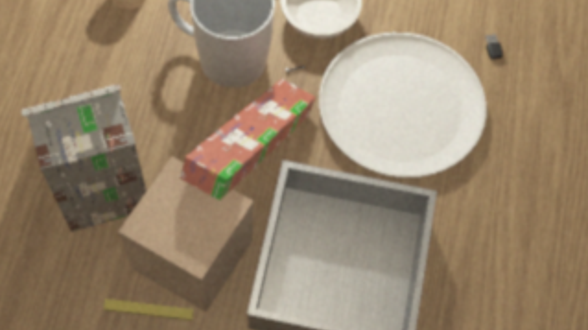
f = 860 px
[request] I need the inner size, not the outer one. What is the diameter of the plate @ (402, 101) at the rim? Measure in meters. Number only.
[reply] 0.179
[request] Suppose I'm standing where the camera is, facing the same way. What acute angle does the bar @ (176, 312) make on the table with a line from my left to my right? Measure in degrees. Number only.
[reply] 6
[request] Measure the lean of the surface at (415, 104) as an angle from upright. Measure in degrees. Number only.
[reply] 90
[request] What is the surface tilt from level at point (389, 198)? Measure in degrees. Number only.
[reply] 89
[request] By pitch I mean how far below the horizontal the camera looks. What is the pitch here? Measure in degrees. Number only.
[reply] 63
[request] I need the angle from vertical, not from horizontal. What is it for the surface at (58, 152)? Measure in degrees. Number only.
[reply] 89
